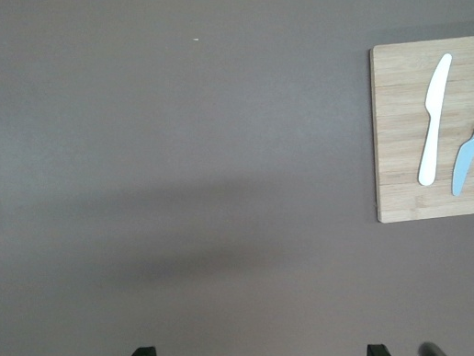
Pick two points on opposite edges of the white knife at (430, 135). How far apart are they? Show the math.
Actual size ≈ 16.8 cm
Opposite edges: (424, 185), (441, 57)
Apparent size = √((441 − 424)² + (185 − 57)²) = 129 px
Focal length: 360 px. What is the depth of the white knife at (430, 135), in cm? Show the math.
Depth = focal length × actual size / apparent size = 360 × 16.8 / 129 = 46.9 cm
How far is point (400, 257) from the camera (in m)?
0.530
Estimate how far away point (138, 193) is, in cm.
49.6
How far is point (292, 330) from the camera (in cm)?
54.6
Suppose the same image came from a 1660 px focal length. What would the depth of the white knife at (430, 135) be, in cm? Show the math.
Depth = focal length × actual size / apparent size = 1660 × 16.8 / 129 = 216.2 cm
